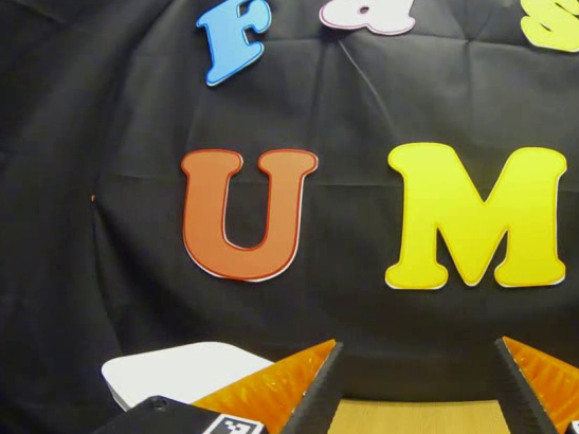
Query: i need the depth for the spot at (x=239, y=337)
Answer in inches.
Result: Roughly 27.0 in.
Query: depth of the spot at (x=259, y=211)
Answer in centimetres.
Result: Roughly 67.0 cm.
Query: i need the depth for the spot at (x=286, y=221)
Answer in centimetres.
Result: Roughly 64.5 cm.
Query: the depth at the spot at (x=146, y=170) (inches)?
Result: Roughly 30.7 in.
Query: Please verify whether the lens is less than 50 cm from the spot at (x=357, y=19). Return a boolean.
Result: False
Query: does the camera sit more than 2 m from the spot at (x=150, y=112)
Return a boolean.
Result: False
